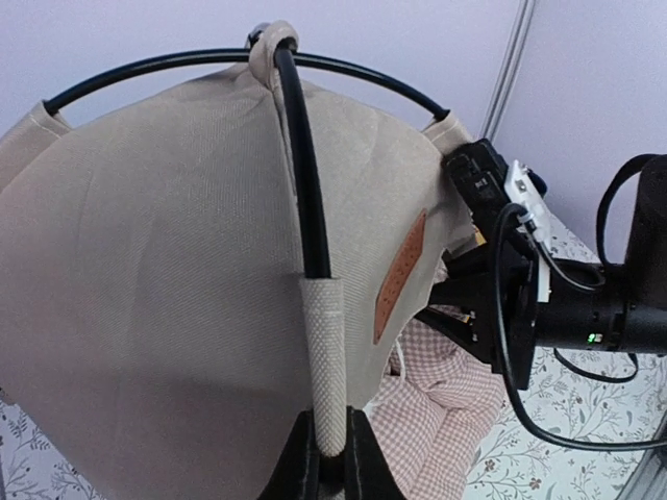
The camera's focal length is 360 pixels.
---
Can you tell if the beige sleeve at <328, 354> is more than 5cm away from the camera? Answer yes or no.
Yes.

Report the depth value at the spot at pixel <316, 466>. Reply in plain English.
It's about 6.8cm away.

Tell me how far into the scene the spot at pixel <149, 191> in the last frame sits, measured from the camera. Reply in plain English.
It's 10.7cm away.

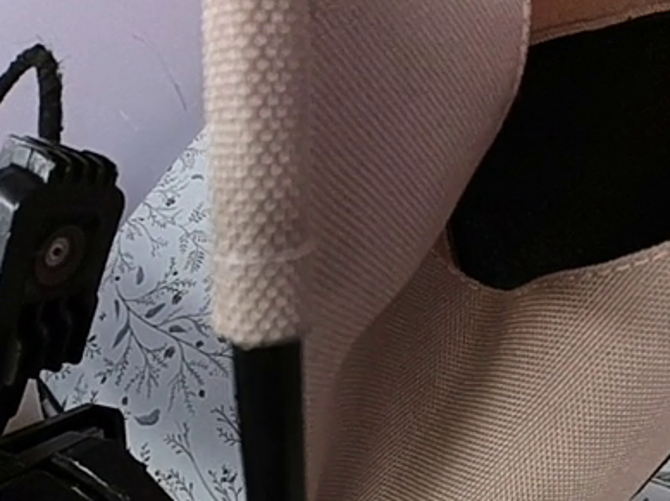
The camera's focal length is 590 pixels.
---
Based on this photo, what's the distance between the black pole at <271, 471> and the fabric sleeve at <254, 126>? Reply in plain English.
It's about 3.2cm.

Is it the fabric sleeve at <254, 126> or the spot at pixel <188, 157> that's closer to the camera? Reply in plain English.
The nearer one is the fabric sleeve at <254, 126>.

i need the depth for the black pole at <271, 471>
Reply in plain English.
About 5.3cm.

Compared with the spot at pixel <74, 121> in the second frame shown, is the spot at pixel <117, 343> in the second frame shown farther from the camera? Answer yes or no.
No.

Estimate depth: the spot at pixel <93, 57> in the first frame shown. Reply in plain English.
Depth: 32.8cm.

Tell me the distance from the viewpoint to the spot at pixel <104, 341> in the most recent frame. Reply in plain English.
It's 52.2cm away.

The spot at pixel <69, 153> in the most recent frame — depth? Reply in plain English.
The depth is 11.5cm.

